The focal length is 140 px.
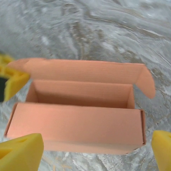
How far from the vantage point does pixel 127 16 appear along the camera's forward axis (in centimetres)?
35.5

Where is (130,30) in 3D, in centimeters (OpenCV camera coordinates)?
(11.1, -13.6, 33.6)

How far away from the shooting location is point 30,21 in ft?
1.256

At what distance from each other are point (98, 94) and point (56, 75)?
6.6cm

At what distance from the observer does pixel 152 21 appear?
339mm

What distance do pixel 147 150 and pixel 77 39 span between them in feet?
0.915

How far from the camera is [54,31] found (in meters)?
0.358

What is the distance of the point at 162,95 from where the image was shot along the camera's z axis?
0.864 ft

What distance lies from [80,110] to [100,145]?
44 millimetres

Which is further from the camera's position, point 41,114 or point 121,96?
point 121,96

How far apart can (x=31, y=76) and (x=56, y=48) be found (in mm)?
166

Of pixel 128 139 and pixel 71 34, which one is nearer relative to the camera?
pixel 128 139

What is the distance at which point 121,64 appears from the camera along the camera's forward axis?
15.9cm

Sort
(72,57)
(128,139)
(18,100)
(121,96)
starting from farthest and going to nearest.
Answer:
1. (72,57)
2. (18,100)
3. (121,96)
4. (128,139)

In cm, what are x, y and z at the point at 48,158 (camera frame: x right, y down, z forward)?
(-6.4, 12.7, 24.3)

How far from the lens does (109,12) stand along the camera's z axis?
14.44 inches

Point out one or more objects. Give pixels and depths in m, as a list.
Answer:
- paper box (75, 125): 0.153 m

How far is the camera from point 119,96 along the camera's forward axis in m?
0.201
